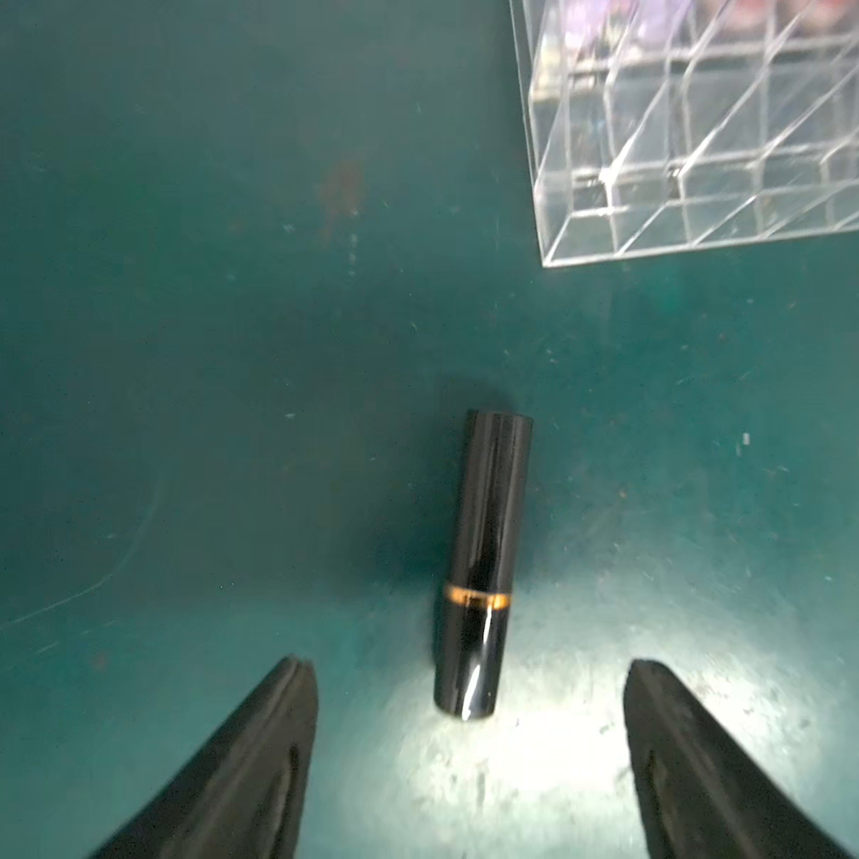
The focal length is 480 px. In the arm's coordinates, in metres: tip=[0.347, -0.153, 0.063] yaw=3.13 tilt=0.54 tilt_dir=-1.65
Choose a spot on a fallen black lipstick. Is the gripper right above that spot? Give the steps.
Fallen black lipstick: at (479, 550)
Where the gripper would land: (466, 629)
Error right in the image ≈ 0.004 m
Error up in the image ≈ 0.019 m
Image right, in the arm's axes = (cos(yaw), sin(yaw)) = (cos(3.13), sin(3.13)) = (-1.000, 0.012)
Image up, in the arm's axes = (-sin(yaw), cos(yaw)) = (-0.012, -1.000)
Move = error right * image right + error up * image up = 0.004 * (-1.000, 0.012) + 0.019 * (-0.012, -1.000) = (-0.004, -0.019) m
Target = tip + move = (0.347, -0.153) + (-0.004, -0.019) = (0.343, -0.172) m
Distance to move = sqrt((-0.004)^2 + (-0.019)^2) = 0.019 m
Lined up (within 0.02 m)? 0.019 < 0.02, so yes
